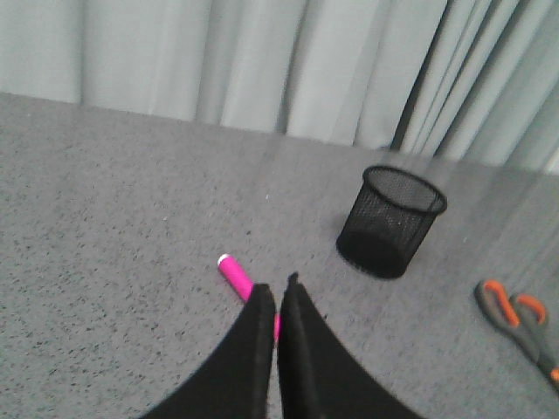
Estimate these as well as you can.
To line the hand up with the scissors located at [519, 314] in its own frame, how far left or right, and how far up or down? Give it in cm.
right: 26.0 cm; down: 21.3 cm
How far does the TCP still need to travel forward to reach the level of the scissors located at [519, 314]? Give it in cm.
28.8 cm
